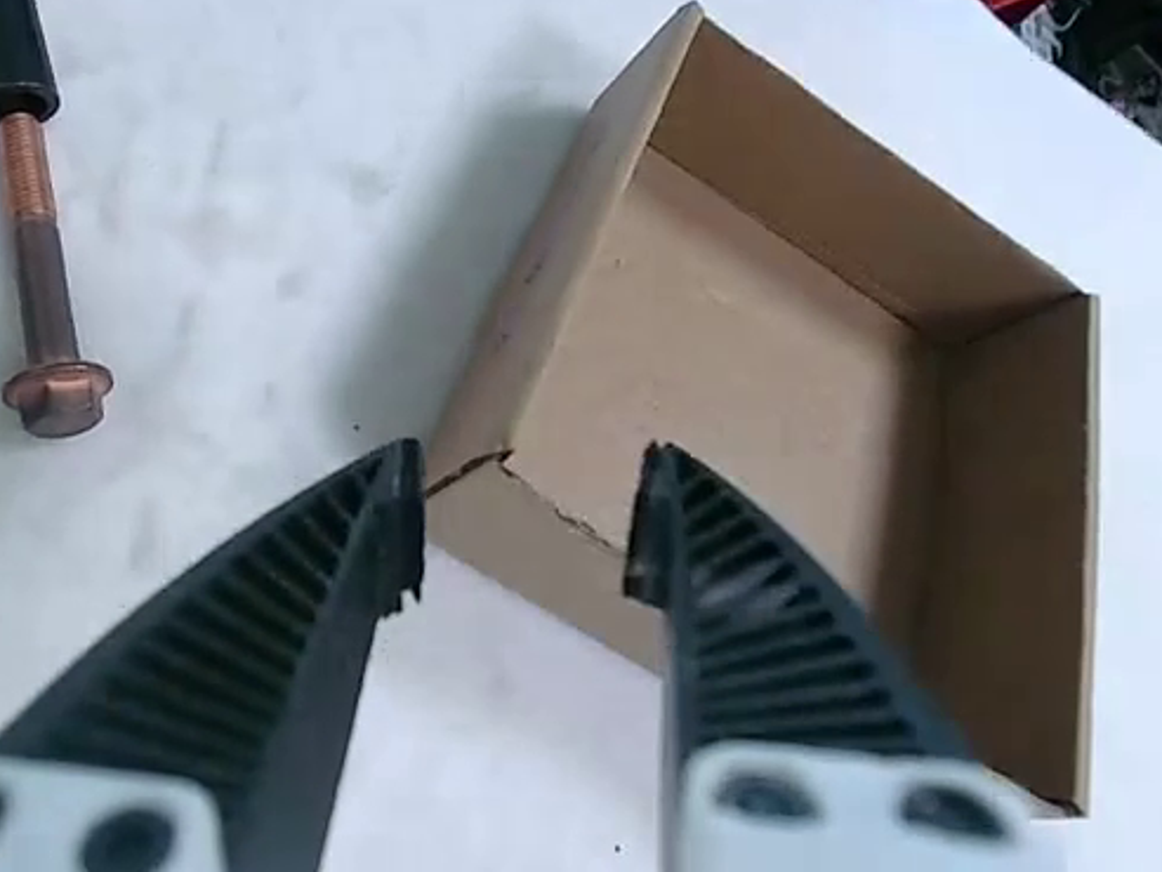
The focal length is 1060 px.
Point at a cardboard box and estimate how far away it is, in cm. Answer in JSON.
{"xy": [738, 283], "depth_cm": 32.3}
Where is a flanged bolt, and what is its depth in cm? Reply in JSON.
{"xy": [57, 390], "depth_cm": 20.6}
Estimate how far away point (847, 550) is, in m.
0.30
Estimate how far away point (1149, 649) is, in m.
0.34
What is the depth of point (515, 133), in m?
0.31
